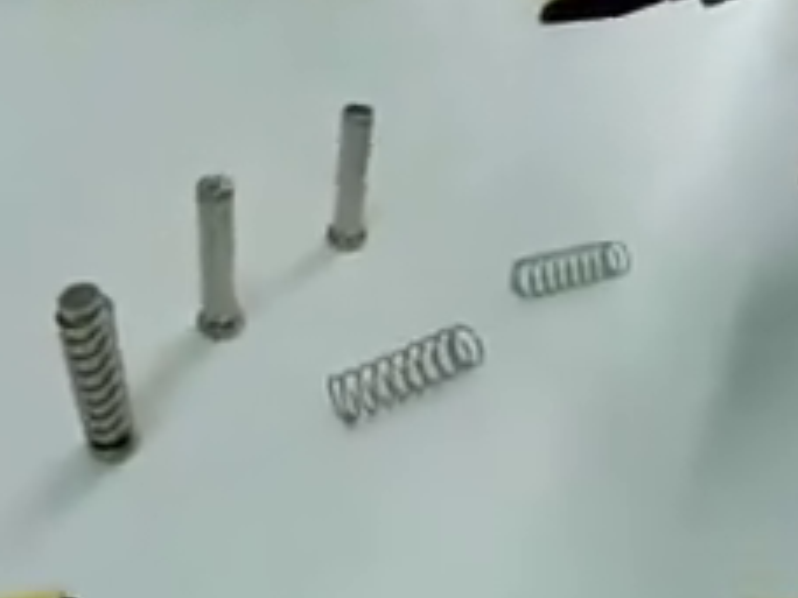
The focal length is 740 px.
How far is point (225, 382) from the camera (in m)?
0.232
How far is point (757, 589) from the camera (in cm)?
19.1
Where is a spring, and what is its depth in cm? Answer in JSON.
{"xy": [393, 379], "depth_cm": 24.2}
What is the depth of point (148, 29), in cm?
47.2
